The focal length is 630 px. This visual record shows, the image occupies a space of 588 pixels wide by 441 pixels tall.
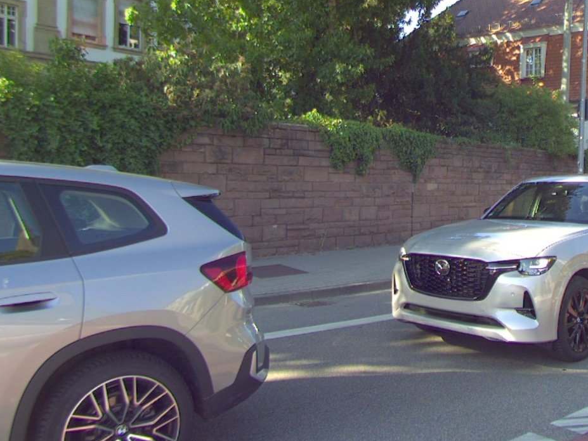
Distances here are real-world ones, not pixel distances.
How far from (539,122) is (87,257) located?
58.2ft

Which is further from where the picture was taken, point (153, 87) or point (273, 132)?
point (273, 132)

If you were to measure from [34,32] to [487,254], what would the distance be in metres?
29.2

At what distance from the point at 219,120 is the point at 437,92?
8.88m

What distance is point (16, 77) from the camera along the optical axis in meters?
9.83

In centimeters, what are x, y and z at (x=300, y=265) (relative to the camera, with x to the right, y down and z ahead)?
(14, 71, 1057)

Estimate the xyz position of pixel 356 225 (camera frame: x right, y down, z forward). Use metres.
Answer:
(1.32, 0.11, 13.18)

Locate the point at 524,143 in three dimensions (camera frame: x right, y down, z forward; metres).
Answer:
(6.87, -2.19, 17.96)

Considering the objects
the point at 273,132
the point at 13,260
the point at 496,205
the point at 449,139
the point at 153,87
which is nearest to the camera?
the point at 13,260

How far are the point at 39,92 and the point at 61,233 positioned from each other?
278 inches

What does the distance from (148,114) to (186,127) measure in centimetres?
69

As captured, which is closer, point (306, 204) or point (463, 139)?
point (306, 204)

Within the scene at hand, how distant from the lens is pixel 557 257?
5.00 m

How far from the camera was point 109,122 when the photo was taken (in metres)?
9.91

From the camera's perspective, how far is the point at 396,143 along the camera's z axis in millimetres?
13728

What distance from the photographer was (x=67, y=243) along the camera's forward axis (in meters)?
3.25

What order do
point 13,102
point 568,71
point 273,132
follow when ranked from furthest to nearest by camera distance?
point 568,71, point 273,132, point 13,102

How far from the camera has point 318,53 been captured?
1497 cm

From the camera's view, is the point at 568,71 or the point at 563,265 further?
the point at 568,71

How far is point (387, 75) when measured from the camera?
16881 mm

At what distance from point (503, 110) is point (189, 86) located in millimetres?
11767

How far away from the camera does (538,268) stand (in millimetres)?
5095

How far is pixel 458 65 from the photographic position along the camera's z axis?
19645mm
